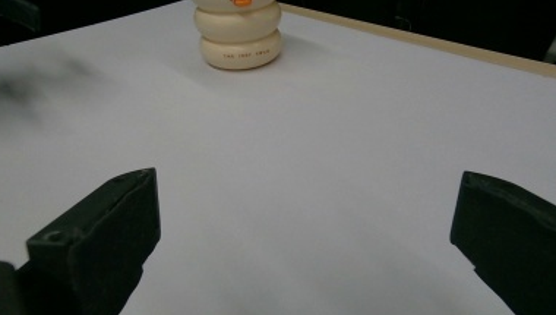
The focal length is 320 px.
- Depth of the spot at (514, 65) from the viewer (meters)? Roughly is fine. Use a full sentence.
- The range from the camera to the spot at (514, 65) is 0.40 meters.
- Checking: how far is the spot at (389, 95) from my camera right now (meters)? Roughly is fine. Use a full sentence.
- From the viewpoint of this photo, the spot at (389, 95) is 0.32 meters away.
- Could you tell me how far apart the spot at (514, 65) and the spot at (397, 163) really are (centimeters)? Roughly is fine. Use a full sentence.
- The 3D distance between the spot at (514, 65) and the spot at (397, 163) comes to 29 centimeters.
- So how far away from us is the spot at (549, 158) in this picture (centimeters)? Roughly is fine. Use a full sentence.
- The distance between the lens and the spot at (549, 158) is 24 centimeters.
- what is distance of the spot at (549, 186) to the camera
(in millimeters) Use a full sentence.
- From the lens, the spot at (549, 186) is about 215 millimeters away.
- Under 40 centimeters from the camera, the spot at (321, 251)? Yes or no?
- Yes
